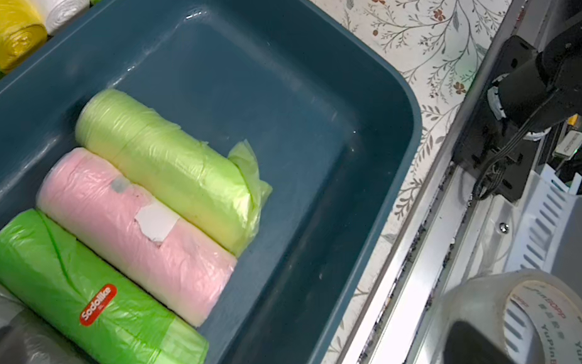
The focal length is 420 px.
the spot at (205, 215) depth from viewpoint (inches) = 11.2
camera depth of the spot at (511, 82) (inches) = 17.7
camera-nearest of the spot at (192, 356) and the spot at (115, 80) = spot at (192, 356)
